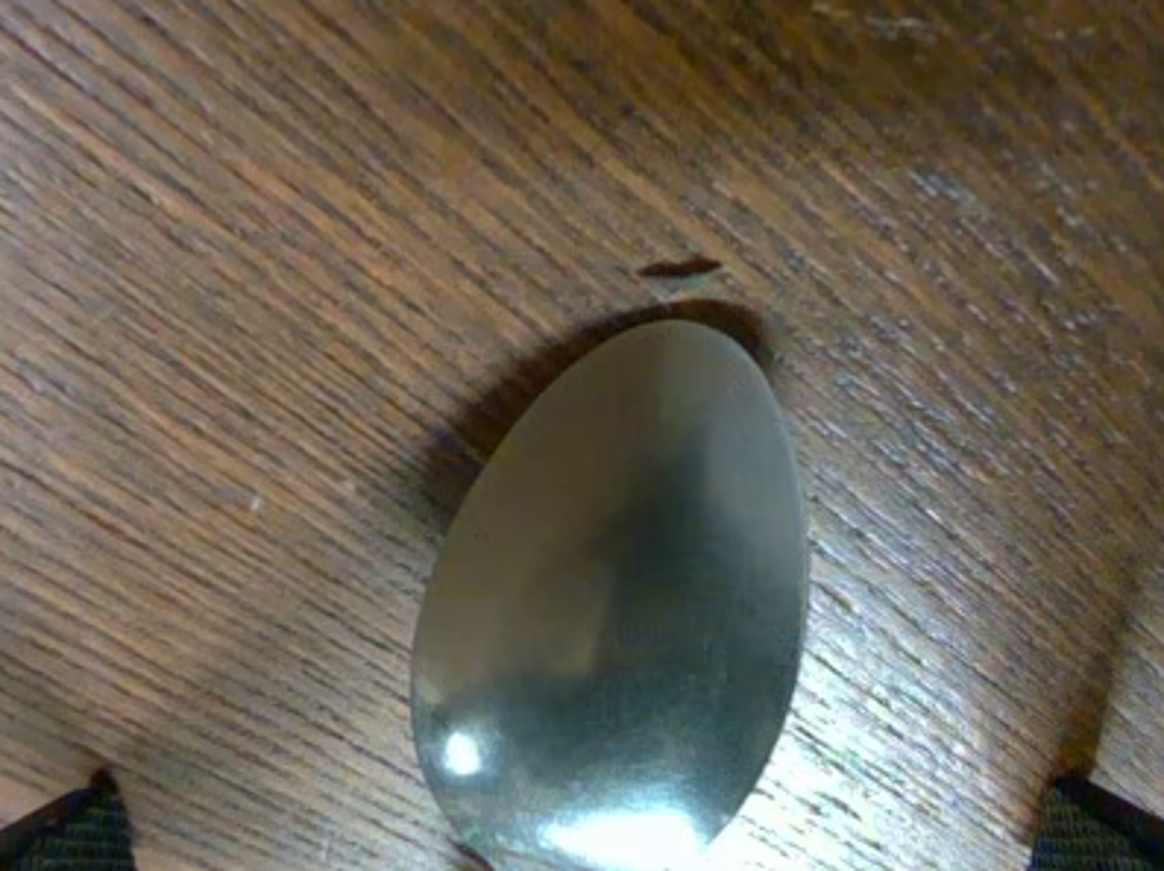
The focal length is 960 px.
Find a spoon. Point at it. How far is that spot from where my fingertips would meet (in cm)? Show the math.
Where the fingertips would meet: at (579, 837), depth ~ 9.5 cm
Spoon: at (617, 599), depth ~ 6.6 cm
Ahead = object depth - fingertip depth = 6.6 - 9.5 = -2.9 cm
Right of the fingertips ~ 0.3 cm
Down from the fingertips ~ -2.7 cm
Distance = sqrt(ahead**2 + right**2 + down**2) = sqrt((-2.9)**2 + 0.3**2 + (-2.7)**2) = 4.0 cm
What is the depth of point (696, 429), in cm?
6.6
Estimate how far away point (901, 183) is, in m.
0.063
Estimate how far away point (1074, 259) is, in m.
0.066
